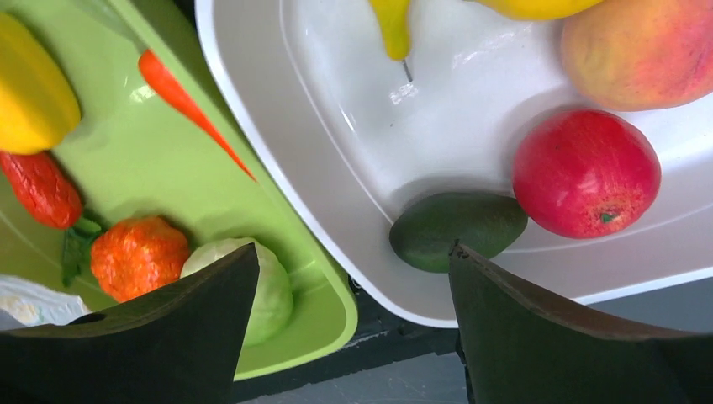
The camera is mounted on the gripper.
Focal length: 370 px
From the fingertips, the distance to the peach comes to 16.2 centimeters.
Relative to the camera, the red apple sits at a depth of 19.6 centimeters.
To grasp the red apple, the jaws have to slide right.
